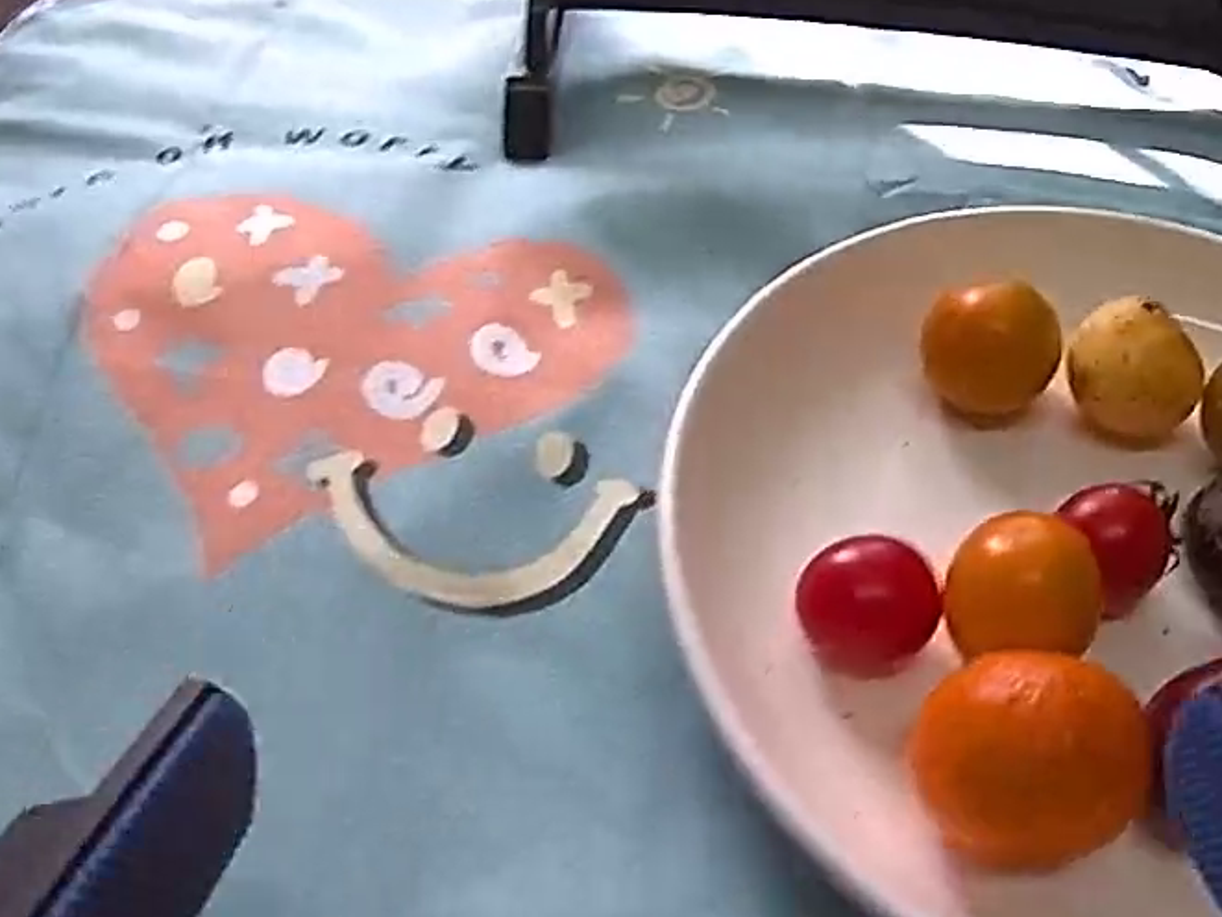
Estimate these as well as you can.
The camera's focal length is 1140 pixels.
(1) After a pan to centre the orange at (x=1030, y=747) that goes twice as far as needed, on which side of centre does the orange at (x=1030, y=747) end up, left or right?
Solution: Left.
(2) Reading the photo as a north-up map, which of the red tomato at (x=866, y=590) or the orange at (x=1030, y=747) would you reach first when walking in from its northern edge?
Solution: The red tomato.
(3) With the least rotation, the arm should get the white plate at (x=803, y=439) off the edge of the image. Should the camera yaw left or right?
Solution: Left.
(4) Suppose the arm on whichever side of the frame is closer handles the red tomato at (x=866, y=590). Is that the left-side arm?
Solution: No.
